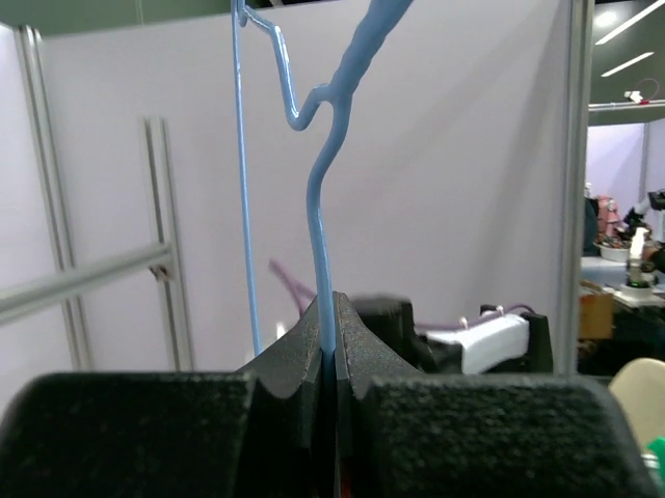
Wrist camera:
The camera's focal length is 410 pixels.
(1) From where this photo was taken, how far away is the point at column 115, row 368?
1) 305 millimeters
2) 1617 millimeters
3) 532 millimeters
4) 927 millimeters
Solution: 4)
(2) What's the straight distance from the point at column 374, row 99 over to the point at column 177, row 74?
1) 256 millimeters
2) 173 millimeters
3) 378 millimeters
4) 117 millimeters
Solution: 3)
(3) What distance separates the point at column 299, row 43 from the camera?
1) 343 millimeters
2) 722 millimeters
Solution: 2)
(4) Could you check which is nearer to the camera, the point at column 374, row 99 or the point at column 617, row 93?
1) the point at column 617, row 93
2) the point at column 374, row 99
Solution: 2)
(5) depth of the point at column 636, row 117
1) 2837 millimeters
2) 4963 millimeters
Solution: 1)
